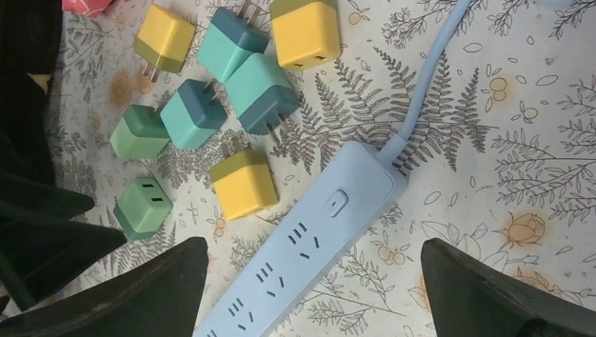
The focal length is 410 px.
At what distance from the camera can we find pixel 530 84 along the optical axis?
224 mm

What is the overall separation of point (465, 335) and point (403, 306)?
0.563ft

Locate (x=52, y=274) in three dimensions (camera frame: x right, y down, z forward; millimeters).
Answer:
(-180, 78, 304)

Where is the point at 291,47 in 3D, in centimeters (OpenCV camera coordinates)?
(-0.4, -8.1, 28.2)

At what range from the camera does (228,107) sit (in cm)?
34.9

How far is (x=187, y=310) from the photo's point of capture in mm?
124

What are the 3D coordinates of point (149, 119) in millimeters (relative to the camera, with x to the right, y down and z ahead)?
(-126, -41, 360)

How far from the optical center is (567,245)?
21.2cm

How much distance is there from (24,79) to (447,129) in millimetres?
456

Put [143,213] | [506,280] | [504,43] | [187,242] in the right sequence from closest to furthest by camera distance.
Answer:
1. [506,280]
2. [187,242]
3. [504,43]
4. [143,213]

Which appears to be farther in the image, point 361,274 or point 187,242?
point 361,274

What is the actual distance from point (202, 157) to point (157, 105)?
78 millimetres

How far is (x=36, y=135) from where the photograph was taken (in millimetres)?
507

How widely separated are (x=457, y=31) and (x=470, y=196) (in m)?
0.099

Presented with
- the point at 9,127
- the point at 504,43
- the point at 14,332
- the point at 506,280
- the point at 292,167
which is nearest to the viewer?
the point at 14,332

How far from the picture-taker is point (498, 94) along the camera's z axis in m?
0.233

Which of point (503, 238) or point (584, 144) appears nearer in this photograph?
point (584, 144)

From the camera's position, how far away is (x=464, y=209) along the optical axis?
243 mm

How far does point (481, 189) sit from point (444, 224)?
0.030 m

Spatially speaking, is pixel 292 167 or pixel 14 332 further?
pixel 292 167

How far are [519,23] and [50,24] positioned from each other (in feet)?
1.574

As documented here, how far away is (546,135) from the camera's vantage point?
21.9cm

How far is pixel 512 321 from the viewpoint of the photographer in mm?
76
